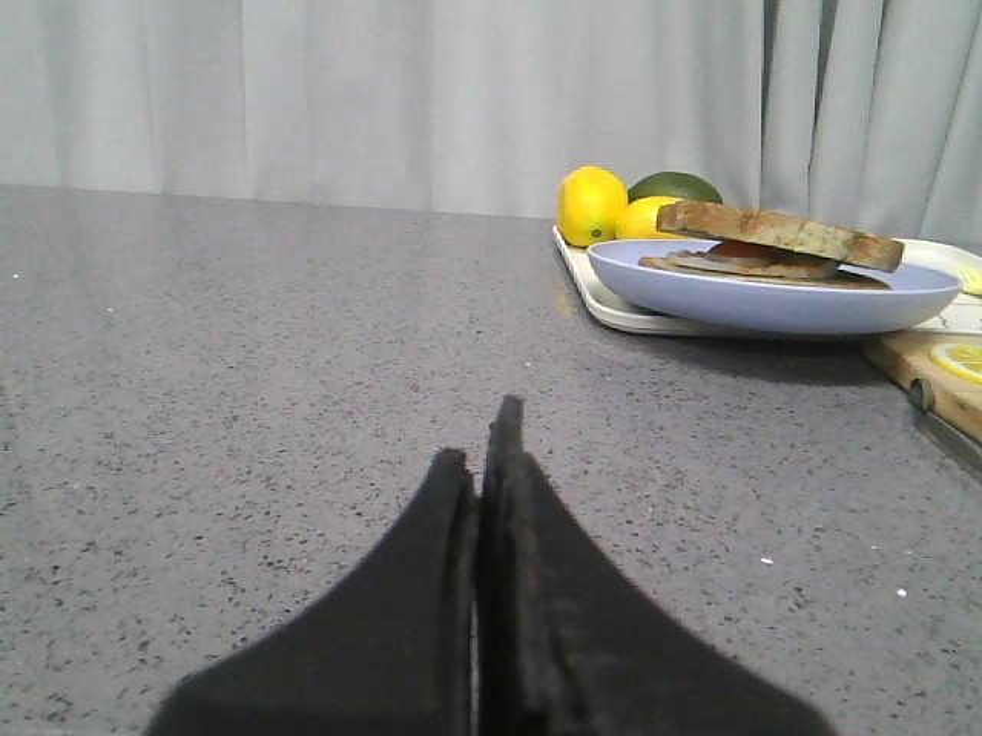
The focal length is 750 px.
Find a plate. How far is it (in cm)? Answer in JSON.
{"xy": [717, 299], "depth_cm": 39.7}
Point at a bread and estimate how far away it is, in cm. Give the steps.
Position in the image: (694, 218)
Edge pixels: (660, 211), (900, 254)
Span in the image = sqrt((900 - 660)**2 + (254 - 211)**2) = 244 px
True span ~ 13.8 cm
Depth = focal length * true span / span in the image = 750 * 13.8 / 244 = 42.4 cm
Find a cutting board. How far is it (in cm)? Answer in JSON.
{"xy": [901, 353], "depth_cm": 41.6}
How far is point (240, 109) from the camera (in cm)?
72.6
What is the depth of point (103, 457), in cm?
29.8
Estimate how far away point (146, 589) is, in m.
0.231
